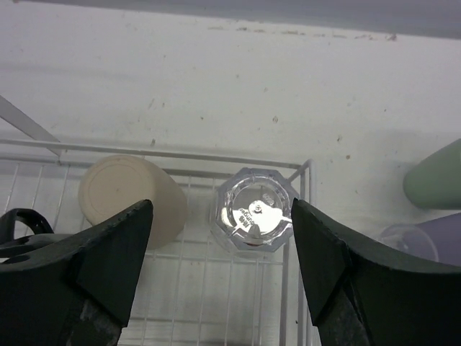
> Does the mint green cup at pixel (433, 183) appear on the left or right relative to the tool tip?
Right, I think.
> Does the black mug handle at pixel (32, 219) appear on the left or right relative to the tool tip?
Left, I think.
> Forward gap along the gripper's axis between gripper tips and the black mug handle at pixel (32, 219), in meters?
0.050 m along the approach axis.
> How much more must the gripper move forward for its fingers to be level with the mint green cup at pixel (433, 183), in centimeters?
11.5 cm ahead.
